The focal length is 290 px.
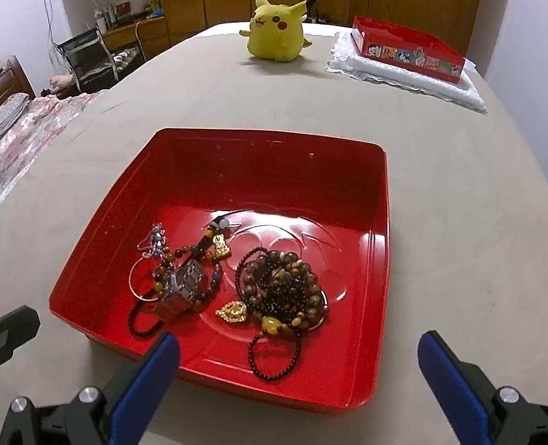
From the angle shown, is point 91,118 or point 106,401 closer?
point 106,401

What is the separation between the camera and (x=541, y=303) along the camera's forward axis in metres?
0.21

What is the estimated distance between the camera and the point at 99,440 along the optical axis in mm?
45

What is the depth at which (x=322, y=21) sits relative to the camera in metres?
1.77

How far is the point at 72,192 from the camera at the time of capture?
1.178 ft

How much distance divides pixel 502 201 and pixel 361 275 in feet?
0.83

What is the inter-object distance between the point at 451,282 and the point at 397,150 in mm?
204

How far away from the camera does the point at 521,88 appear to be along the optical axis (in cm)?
103.6

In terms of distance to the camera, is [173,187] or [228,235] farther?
[173,187]

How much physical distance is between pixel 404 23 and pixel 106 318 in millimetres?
2750

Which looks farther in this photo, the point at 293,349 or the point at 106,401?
the point at 293,349

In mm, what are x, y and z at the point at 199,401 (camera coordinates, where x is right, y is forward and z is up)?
(-62, 189, -136)

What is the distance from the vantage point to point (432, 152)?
14.53 inches

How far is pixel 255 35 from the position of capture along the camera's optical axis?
0.55 m

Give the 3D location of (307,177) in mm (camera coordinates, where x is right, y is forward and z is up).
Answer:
(36, 307, 49)

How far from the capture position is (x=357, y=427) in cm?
16.9

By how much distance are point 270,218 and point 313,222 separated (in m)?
0.04

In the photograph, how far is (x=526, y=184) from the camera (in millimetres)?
333

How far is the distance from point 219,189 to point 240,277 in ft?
0.38

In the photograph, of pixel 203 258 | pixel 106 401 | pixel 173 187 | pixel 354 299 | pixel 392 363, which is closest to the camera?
pixel 106 401

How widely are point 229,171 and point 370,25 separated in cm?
66.6

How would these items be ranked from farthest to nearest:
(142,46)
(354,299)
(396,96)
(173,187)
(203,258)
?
(142,46), (396,96), (173,187), (203,258), (354,299)

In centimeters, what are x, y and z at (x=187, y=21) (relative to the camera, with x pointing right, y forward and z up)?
(-71.3, 182.4, 160.9)
